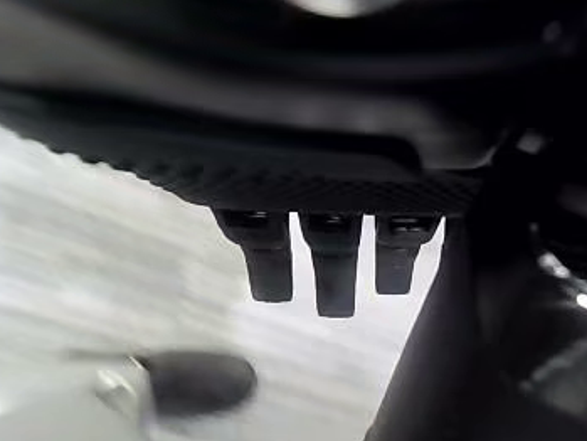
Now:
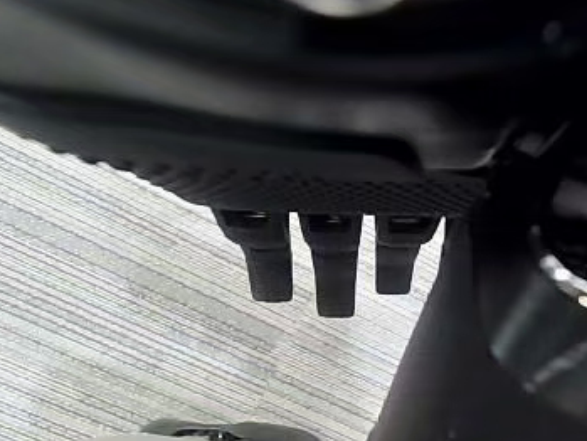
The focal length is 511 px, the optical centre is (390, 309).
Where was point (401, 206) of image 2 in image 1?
on the gripper
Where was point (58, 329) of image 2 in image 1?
out of view
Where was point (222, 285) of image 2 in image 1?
[119, 211]
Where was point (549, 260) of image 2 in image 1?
on the gripper
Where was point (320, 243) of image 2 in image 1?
on the gripper
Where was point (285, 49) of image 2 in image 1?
on the gripper
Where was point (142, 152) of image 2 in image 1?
on the gripper
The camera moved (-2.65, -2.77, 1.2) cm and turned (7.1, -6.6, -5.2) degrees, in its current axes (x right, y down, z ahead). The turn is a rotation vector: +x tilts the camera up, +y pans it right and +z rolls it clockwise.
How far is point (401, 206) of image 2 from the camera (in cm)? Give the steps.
In image 1: it moves with the camera, so can't triangulate
Estimated depth: about 8.1 cm
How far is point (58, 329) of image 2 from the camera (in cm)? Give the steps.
In image 1: out of view, so can't triangulate
Estimated depth: about 49.1 cm
